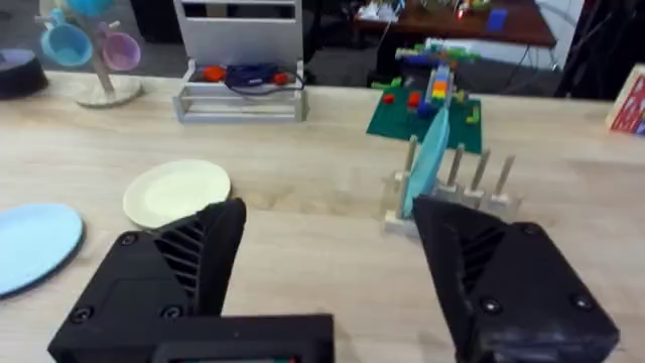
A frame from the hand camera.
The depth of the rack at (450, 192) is 41.8 cm.
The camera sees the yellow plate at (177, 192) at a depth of 42.0 cm.
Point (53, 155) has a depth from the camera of 47.4 cm.
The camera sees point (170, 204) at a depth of 40.5 cm.
